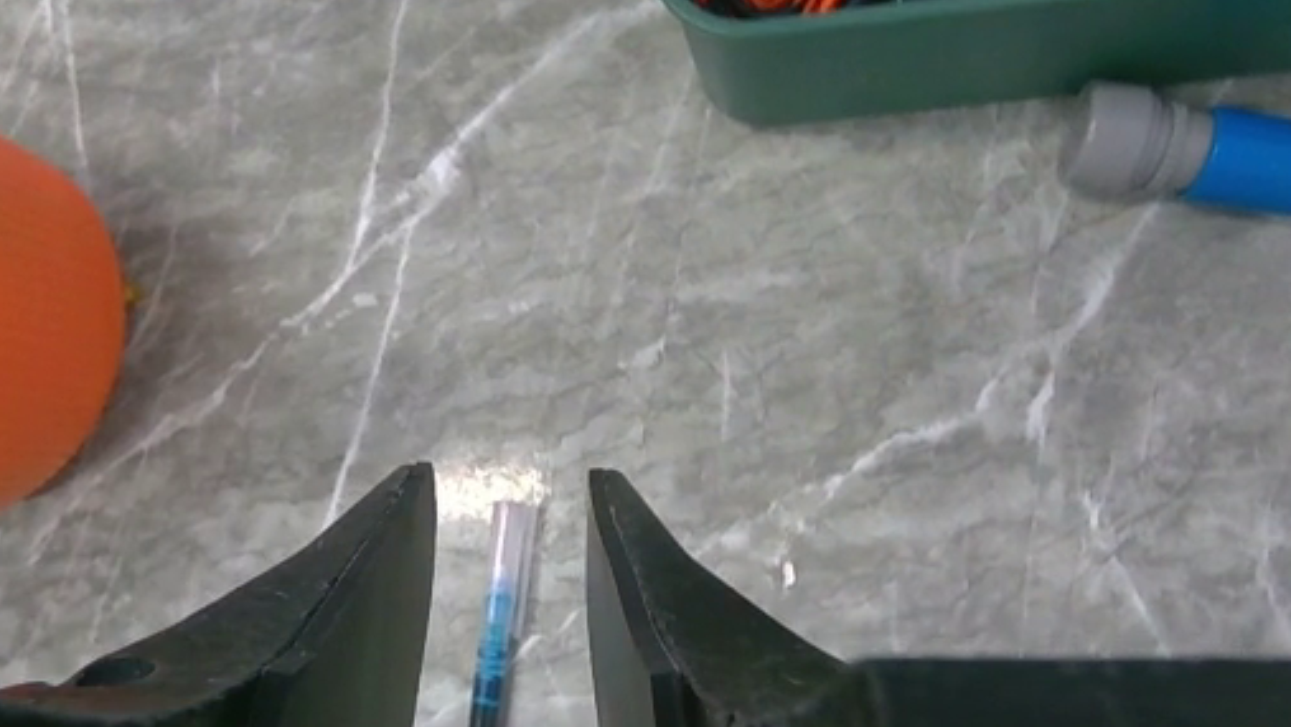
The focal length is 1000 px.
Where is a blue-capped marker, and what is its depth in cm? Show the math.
Location: (1134, 146)
Edge pixels: (1191, 200), (1204, 110)
Apparent size = √((1204 - 1191)² + (200 - 110)²) = 91 px
Real size ≈ 2.6 cm
Distance = focal length × real size / apparent size = 1000 × 2.6 / 91 = 28.6 cm
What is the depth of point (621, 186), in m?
0.350
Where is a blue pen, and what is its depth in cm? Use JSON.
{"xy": [512, 519], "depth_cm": 33.2}
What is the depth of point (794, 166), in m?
0.337
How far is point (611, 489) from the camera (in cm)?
13.5
